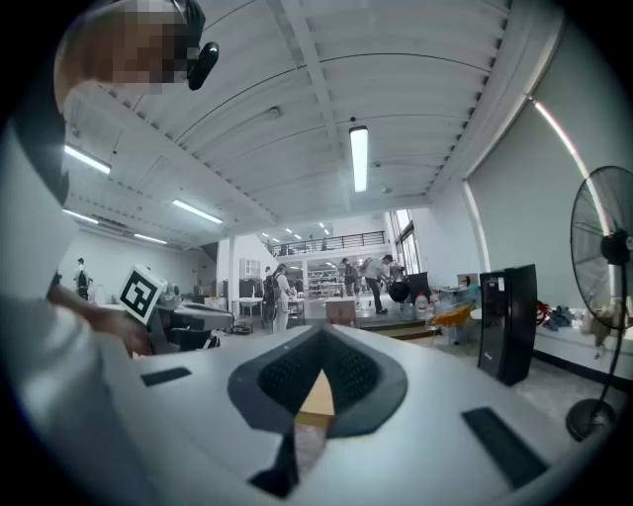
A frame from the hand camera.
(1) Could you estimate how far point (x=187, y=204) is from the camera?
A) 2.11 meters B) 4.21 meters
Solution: A)
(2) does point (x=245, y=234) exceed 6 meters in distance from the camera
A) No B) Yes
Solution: A)
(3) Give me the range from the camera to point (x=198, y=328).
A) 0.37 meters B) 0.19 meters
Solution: B)
